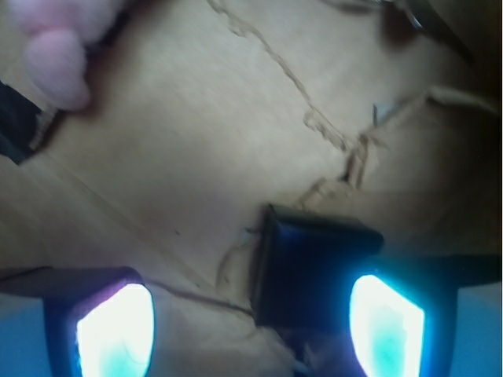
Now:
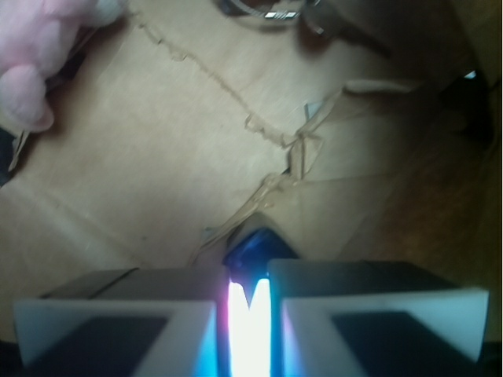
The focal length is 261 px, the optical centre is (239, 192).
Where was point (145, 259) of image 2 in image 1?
[178, 255]
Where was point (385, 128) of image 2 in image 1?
[454, 143]
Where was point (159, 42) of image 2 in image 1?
[219, 11]
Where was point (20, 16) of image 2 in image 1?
out of view
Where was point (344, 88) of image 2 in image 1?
[429, 96]
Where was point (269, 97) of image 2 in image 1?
[337, 92]
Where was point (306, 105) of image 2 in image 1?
[374, 106]
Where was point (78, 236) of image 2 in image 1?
[107, 225]
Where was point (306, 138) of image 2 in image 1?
[372, 145]
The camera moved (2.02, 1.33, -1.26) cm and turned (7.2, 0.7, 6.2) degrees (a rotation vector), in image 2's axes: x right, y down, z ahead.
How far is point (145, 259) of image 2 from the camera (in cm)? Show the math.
Match in image 1: (178, 255)
Lens distortion: small
With the camera's turn undone = (178, 255) rotated by (-7.2, -0.7, -6.2) degrees = (181, 298)
Disparity in y = 298 - 259 = 39 px
Pixels from centre = 298 - 192 = 106 px
Depth = (focal length × move down - pixels from centre × move ahead) / disparity = (261 × 1.33 - 106 × (-1.26)) / 39 = (347.13 - (-133.56)) / 39 = 480.69 / 39 = 12.3 cm
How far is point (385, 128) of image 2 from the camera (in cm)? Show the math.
Match in image 1: (454, 143)
Lens distortion: too large to triangulate
Depth ≈ 12.4 cm
